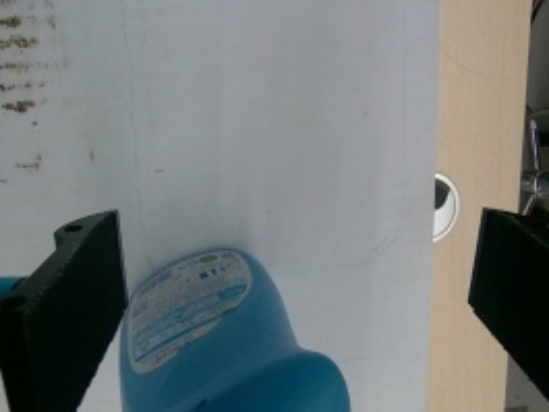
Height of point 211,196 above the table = 0 centimetres
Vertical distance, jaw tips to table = 18 centimetres
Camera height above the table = 28 centimetres
